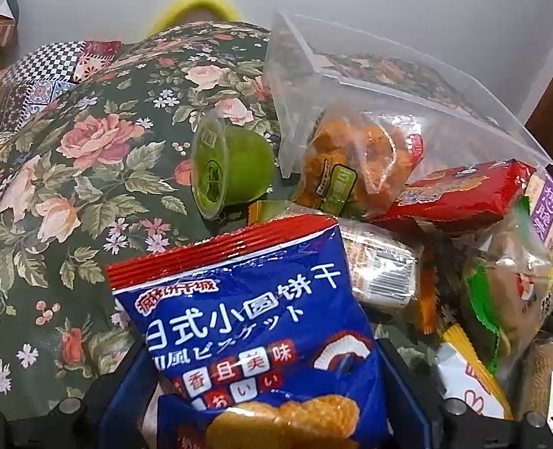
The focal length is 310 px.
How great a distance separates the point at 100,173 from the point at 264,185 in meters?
0.107

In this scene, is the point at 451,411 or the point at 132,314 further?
the point at 132,314

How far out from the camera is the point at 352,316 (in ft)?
0.311

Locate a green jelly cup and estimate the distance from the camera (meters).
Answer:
(233, 165), 0.157 meters

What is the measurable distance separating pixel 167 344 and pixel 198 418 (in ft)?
0.079

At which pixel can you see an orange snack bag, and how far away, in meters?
(360, 160), 0.148 meters

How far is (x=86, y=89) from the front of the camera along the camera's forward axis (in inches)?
9.33

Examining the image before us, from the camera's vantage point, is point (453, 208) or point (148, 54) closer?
point (453, 208)

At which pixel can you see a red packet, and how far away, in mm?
(456, 191), 133 mm

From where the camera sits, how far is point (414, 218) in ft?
0.438

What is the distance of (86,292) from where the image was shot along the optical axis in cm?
12.3

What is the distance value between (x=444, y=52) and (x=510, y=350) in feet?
5.837

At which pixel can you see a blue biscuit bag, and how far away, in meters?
(258,353), 0.082 meters

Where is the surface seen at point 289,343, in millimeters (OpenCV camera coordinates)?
(4, 34, 84)

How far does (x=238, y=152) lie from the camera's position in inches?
6.25

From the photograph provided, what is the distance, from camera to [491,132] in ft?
0.583

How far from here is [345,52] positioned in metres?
0.278

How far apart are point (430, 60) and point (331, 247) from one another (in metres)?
0.296

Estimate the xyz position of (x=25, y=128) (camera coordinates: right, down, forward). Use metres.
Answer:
(-0.250, -0.106, 0.229)

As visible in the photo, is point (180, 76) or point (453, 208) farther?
point (180, 76)

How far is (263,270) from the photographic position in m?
0.104
